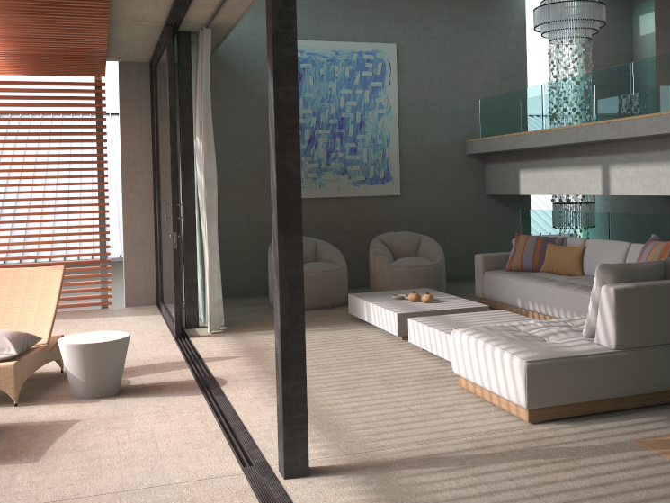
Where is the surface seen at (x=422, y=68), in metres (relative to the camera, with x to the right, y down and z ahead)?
(1.19, -2.50, 10.71)

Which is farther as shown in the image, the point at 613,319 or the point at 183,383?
the point at 183,383

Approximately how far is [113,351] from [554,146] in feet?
18.7

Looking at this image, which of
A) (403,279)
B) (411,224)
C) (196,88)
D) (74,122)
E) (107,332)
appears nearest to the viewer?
(107,332)

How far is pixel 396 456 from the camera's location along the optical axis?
410 centimetres

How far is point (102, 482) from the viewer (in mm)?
3988

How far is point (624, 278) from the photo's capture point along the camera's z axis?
4.73 m

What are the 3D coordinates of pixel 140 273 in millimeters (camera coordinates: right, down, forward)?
(-2356, 263, 9867)

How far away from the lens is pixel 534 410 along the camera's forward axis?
4.51m

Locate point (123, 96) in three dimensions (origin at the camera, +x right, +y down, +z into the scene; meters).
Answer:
(-2.55, -1.88, 9.66)

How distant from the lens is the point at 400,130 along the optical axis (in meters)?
10.7

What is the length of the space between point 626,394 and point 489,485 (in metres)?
1.42

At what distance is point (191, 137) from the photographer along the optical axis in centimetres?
792

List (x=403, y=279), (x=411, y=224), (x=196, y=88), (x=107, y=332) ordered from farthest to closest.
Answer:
(x=411, y=224) > (x=403, y=279) > (x=196, y=88) > (x=107, y=332)

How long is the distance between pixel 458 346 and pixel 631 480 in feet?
5.75

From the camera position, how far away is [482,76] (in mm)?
10968

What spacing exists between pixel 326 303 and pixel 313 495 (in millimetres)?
5387

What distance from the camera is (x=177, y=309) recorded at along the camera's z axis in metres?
7.53

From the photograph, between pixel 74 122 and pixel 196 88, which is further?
pixel 74 122

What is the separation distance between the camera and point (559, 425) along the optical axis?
449 centimetres

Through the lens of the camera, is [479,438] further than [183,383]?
No

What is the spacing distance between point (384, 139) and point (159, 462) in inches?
277

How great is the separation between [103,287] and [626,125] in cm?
631
